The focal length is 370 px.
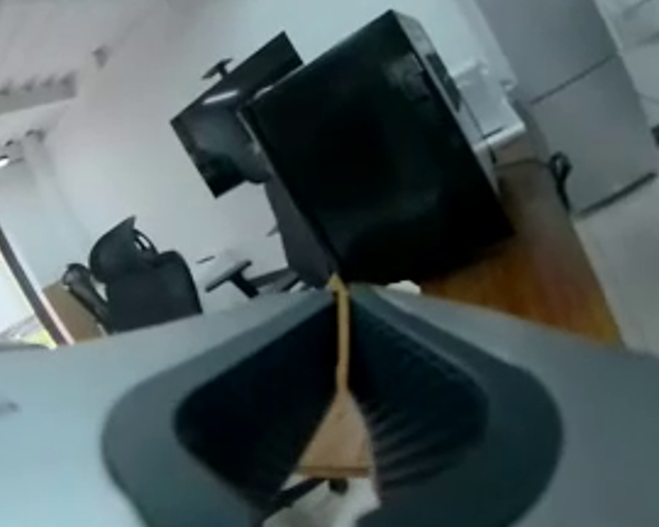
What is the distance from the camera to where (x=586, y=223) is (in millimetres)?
1640

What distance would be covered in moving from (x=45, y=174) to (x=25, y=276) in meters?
1.427

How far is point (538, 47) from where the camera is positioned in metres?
1.294

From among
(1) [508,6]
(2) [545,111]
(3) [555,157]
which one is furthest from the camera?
(2) [545,111]

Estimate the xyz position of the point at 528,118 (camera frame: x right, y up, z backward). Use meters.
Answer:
(0.941, 0.615, -1.491)

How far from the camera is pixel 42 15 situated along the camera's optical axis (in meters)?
1.941

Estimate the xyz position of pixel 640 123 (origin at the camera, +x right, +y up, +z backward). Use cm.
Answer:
(151.3, 53.9, -136.7)

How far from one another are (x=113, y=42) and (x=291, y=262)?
2.994m

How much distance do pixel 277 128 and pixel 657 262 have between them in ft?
4.935

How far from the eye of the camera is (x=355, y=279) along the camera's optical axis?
0.797 m

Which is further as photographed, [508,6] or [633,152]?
[633,152]

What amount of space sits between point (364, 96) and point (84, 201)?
4.737 m

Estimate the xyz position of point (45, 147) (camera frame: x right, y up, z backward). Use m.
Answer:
(-3.868, 1.242, -4.128)

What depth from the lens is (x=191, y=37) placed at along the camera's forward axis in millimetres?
2428

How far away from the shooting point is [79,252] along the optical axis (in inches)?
180.97

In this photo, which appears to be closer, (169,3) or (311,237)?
(311,237)

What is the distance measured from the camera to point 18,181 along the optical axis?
409.9cm

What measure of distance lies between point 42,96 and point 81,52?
2.341 feet

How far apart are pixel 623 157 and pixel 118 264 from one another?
2.180m

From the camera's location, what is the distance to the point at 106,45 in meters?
2.854

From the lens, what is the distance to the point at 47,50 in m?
2.436

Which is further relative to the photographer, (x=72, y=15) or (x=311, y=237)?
(x=72, y=15)

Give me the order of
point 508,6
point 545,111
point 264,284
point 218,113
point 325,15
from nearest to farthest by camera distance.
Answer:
point 508,6
point 545,111
point 325,15
point 218,113
point 264,284
